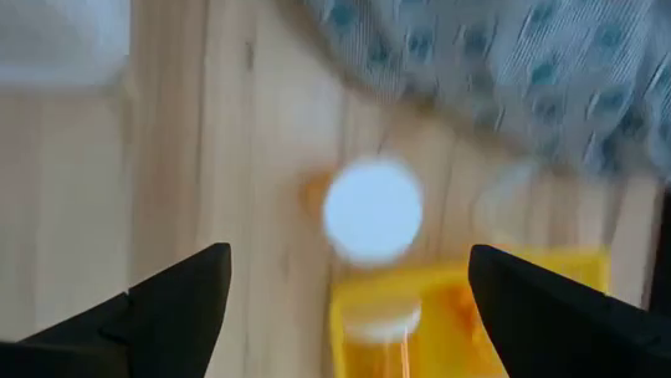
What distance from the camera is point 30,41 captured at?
0.19 m

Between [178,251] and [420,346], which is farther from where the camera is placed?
[420,346]

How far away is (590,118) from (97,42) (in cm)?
25.2

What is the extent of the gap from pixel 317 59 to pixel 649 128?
0.599 ft

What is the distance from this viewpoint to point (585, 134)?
8.79 inches

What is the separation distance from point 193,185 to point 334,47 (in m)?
0.11

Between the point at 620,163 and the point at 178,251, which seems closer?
the point at 178,251

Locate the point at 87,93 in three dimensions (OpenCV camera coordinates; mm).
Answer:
(-126, -48, 199)

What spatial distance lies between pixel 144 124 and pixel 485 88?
175 millimetres

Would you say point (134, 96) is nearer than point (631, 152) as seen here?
Yes

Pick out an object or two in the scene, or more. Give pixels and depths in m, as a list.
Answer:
- yellow tray (461,337): 0.253 m
- orange pill bottle (374,209): 0.175 m

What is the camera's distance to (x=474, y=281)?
0.11 meters

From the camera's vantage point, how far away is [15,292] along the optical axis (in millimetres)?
198

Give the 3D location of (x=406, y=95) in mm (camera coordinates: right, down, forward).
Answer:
(42, -56, 244)

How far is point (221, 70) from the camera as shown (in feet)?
0.71

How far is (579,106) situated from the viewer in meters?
0.20

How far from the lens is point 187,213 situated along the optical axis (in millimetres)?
217

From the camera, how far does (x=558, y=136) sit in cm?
22.5
